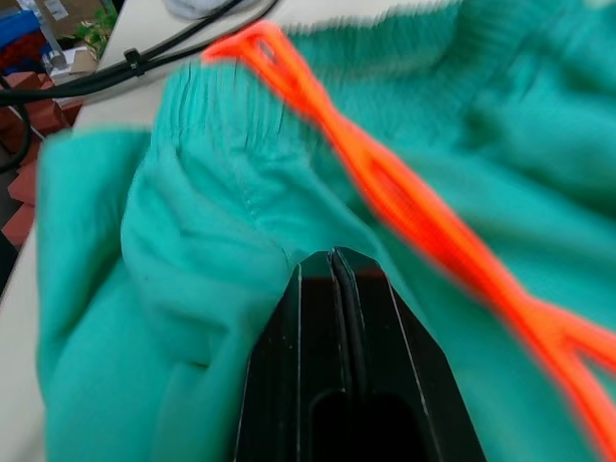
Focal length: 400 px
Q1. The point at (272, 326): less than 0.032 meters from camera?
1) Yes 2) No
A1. 2

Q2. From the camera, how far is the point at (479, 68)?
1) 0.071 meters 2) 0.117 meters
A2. 2

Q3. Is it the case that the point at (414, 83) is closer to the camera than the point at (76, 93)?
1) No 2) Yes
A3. 2

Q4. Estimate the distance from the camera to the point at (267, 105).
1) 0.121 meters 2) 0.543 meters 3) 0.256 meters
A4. 1

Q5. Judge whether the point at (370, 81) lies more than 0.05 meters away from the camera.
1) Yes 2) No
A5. 1

